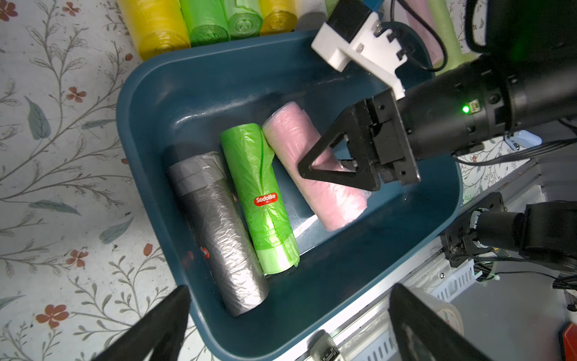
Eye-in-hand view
Along its longest axis, the green roll at <262, 193> measures 143 mm.
In reality, the green roll at <262, 193> is 41 mm wide.
The grey roll at <218, 225> sits 186 mm from the camera.
